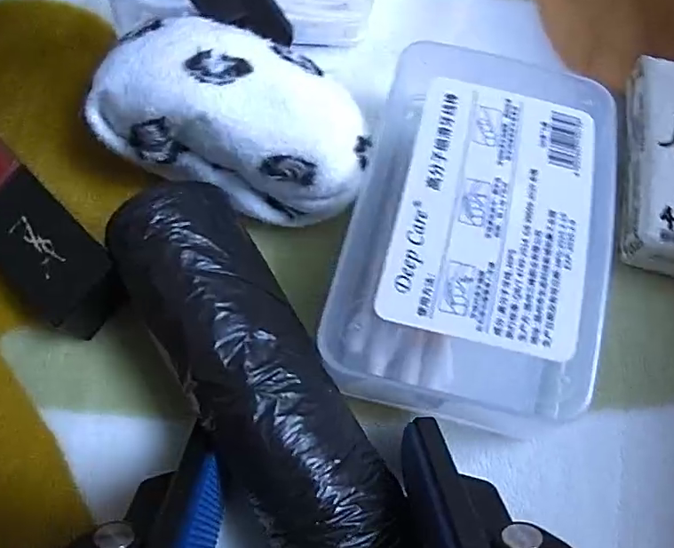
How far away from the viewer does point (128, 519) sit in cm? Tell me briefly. 8.3 cm.
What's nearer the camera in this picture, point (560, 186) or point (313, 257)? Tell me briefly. Closer: point (560, 186)
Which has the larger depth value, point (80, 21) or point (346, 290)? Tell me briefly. Farther: point (80, 21)
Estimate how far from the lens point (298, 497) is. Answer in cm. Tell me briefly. About 9.2 cm.
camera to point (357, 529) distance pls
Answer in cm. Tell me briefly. 9.0 cm.
